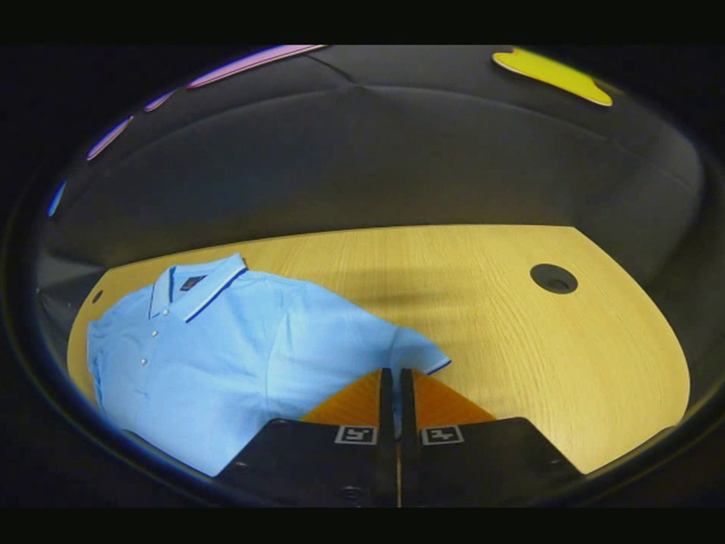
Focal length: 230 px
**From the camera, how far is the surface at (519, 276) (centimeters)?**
Roughly 21.2 centimeters from the viewpoint.

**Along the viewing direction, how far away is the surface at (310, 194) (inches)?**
The surface at (310, 194) sits about 11.4 inches away.

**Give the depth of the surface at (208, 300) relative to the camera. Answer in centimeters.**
Somewhere near 23.3 centimeters.

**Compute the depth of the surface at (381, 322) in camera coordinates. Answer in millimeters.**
About 187 millimeters from the camera.

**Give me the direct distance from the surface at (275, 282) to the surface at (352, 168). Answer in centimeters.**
17.6 centimeters or so.

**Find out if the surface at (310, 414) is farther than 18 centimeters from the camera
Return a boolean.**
false

